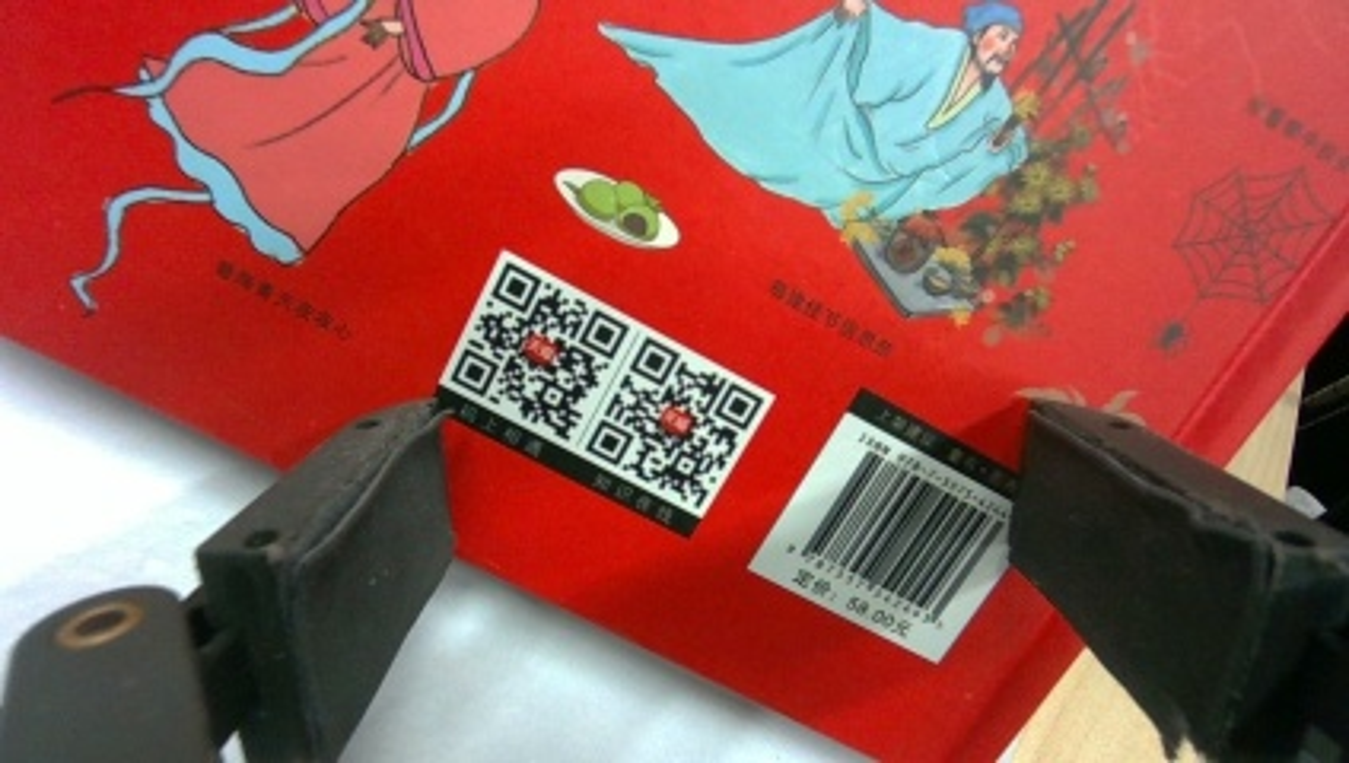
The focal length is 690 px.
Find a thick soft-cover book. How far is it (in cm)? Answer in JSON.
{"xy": [733, 240], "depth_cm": 8.5}
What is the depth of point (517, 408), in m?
0.088
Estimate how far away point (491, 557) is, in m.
0.092
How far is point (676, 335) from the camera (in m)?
0.087
